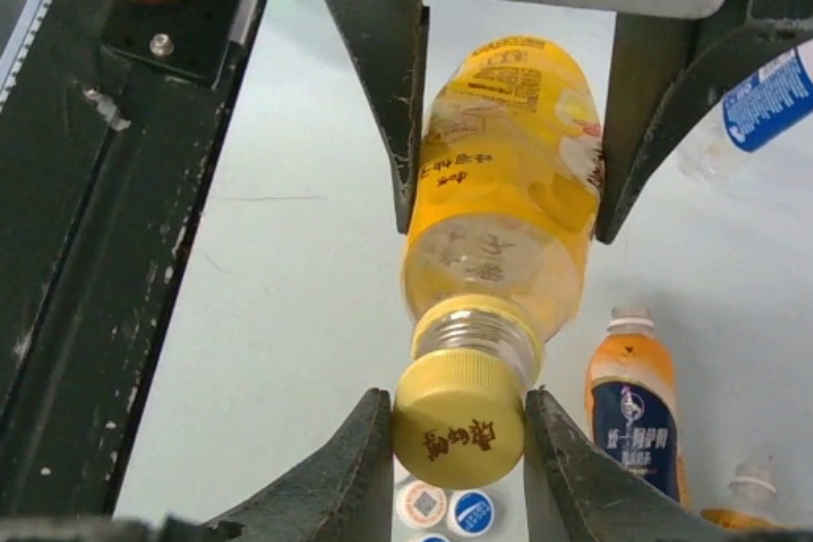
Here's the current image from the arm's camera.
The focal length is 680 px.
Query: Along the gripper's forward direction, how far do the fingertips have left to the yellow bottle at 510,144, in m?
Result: Around 0.090 m
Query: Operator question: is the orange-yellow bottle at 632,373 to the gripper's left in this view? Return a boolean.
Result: False
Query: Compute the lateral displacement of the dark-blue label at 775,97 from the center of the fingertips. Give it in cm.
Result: 22.5 cm right
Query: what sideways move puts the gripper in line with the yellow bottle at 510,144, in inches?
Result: 0.6 in right
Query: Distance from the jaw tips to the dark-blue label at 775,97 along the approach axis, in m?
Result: Around 0.352 m
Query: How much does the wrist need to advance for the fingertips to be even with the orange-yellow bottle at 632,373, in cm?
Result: Around 17.4 cm
